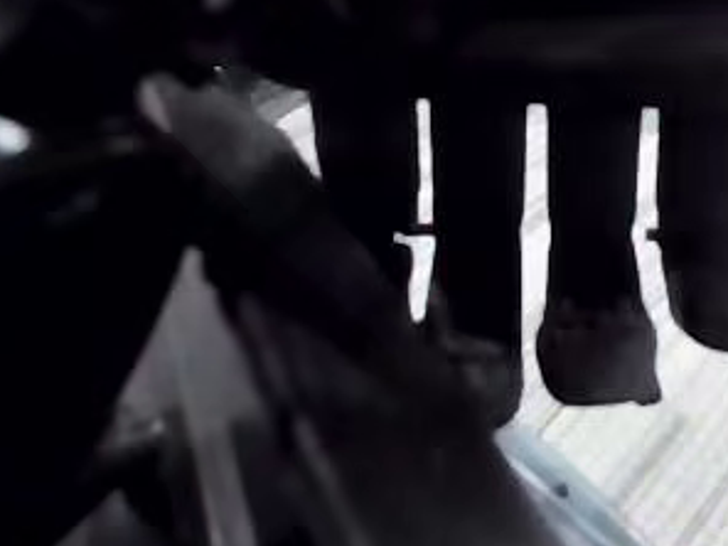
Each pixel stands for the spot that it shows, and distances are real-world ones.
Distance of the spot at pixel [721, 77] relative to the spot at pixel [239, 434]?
Approx. 5.7 centimetres.
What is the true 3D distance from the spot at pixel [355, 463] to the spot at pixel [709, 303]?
Approx. 8.0 centimetres.
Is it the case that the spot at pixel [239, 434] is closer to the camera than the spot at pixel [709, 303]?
Yes.
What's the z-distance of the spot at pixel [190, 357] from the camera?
Approx. 7.7 centimetres.
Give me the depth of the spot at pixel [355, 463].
Approx. 6.8 centimetres.
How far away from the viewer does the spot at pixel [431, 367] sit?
Approx. 7.3 centimetres.
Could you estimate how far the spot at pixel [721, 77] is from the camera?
Approx. 6.6 centimetres.
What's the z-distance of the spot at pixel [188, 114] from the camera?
Approx. 6.8 centimetres.
